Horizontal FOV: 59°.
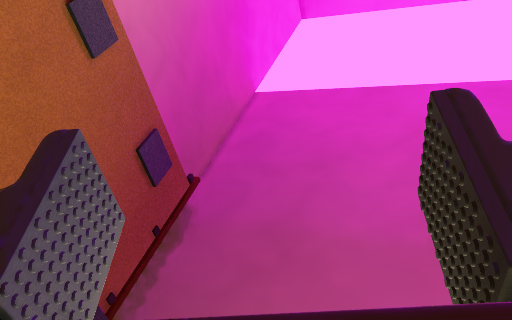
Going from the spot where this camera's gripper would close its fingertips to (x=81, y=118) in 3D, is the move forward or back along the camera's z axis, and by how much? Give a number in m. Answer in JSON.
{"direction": "forward", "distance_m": 2.109}

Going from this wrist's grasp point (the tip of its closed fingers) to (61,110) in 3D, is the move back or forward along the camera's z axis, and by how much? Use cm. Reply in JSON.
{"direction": "forward", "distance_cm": 199.5}

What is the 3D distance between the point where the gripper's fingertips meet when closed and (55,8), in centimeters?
226.7

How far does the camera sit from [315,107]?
159.47 inches

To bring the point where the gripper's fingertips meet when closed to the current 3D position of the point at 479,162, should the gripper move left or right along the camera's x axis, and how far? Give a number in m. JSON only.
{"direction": "right", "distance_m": 0.045}

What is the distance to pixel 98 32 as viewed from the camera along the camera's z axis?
2.299 meters

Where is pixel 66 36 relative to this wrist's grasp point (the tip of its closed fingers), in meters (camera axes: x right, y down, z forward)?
(-0.891, -0.581, 2.016)

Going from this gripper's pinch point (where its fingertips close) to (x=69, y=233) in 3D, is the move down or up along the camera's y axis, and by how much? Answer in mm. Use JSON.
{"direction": "down", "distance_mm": 18}

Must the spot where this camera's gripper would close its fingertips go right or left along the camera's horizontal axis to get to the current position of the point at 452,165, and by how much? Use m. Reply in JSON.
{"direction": "right", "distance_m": 0.043}

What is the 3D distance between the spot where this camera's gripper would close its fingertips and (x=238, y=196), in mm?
3190

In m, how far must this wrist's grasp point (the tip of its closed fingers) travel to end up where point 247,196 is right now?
3.163

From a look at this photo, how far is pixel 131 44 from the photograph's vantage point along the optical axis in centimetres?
283.4

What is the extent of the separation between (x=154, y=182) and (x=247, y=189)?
818 mm

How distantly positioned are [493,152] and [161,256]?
3049 millimetres

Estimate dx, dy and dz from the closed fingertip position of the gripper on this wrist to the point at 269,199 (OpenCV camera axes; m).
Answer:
(0.094, 0.276, 3.067)

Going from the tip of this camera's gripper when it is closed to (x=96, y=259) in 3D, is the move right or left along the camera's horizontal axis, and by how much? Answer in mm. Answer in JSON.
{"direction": "left", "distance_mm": 44}

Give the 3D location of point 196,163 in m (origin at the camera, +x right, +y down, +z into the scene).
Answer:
(-0.464, 0.027, 3.565)

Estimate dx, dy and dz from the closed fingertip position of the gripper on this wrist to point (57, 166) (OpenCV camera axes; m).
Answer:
(-0.049, 0.001, -0.019)

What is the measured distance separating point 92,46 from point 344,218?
1765 mm

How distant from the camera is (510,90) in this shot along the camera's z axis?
3.552 m
